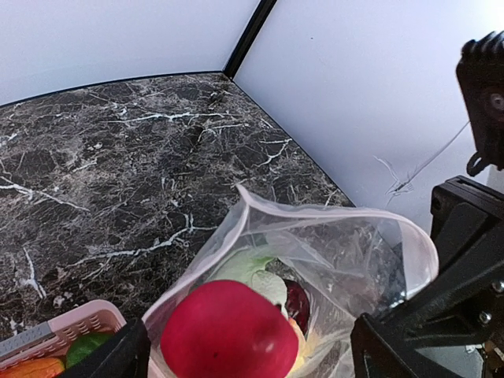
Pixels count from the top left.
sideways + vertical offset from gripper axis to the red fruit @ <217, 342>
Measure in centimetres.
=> left: 1.5 cm, down: 2.2 cm
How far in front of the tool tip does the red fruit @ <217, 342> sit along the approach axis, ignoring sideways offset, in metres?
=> 0.010 m
